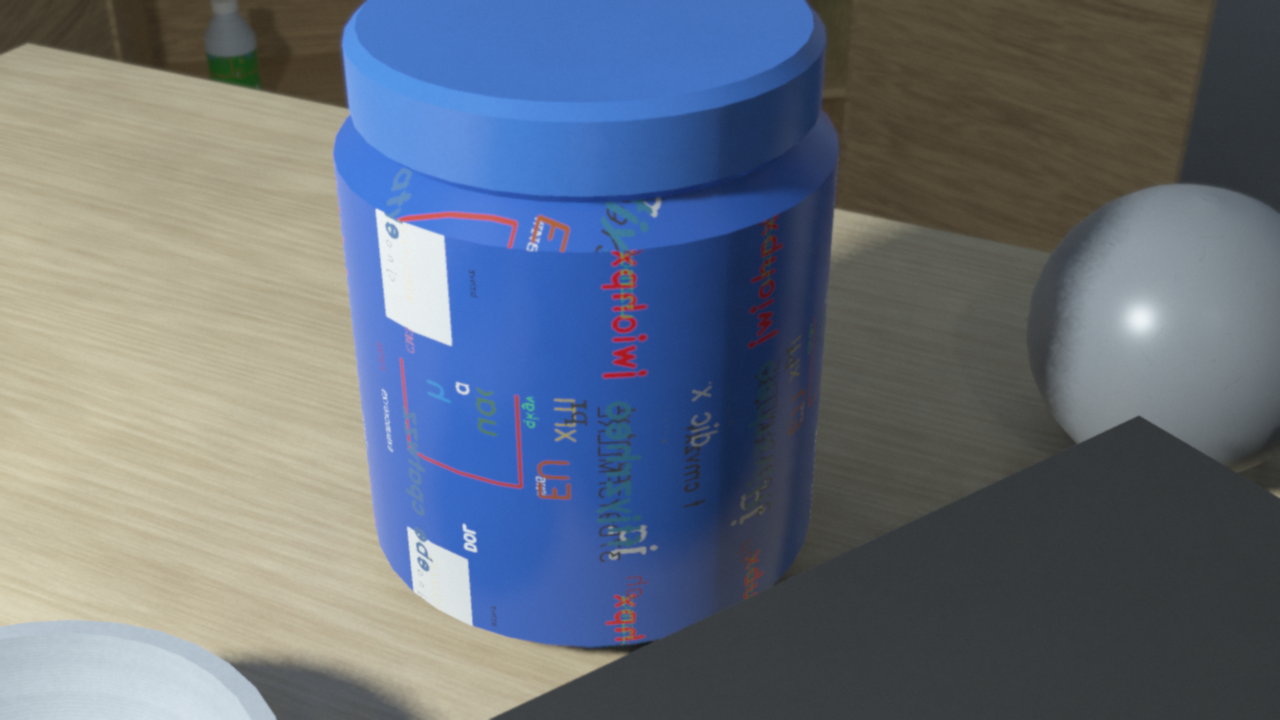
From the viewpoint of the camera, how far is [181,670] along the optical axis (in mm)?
224

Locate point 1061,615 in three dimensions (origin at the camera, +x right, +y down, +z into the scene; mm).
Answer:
(58, 35, 208)

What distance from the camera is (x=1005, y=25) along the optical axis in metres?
1.743

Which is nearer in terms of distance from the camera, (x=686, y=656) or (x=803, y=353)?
(x=686, y=656)

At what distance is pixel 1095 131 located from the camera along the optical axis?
67.50 inches

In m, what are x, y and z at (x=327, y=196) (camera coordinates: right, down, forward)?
(-0.083, -0.044, 0.406)

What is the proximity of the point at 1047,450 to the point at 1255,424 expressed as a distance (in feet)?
0.155

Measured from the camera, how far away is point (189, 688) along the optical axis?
0.733ft

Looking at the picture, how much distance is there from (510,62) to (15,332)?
0.182m

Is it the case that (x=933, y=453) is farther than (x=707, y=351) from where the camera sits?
Yes

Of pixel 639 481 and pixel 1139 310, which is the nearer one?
pixel 639 481

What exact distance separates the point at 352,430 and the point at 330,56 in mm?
1798

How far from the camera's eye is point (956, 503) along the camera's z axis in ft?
0.751

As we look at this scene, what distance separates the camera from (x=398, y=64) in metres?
0.217

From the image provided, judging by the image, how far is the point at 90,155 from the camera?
428mm

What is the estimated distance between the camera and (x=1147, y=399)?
0.885 feet

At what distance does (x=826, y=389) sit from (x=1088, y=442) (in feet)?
0.295
